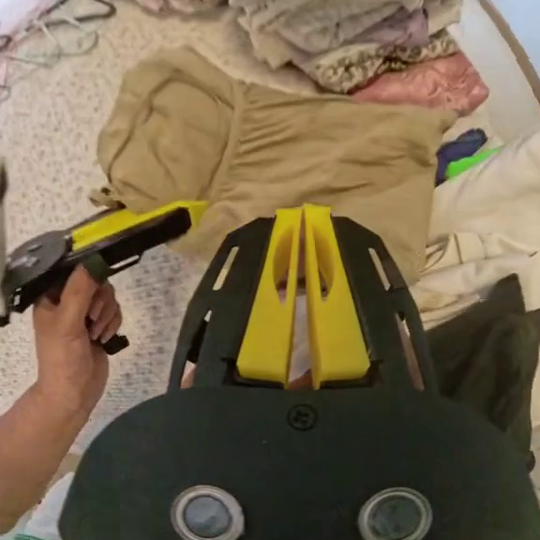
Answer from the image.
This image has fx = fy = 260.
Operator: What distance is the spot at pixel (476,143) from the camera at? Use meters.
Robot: About 0.270 m.
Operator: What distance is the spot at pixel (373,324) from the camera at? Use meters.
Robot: About 0.071 m.
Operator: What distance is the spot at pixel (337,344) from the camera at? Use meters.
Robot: About 0.070 m.
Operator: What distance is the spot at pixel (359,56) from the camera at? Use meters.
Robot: About 0.301 m.
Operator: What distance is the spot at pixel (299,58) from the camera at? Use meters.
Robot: About 0.325 m.
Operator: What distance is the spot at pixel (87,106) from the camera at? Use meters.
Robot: About 0.408 m.
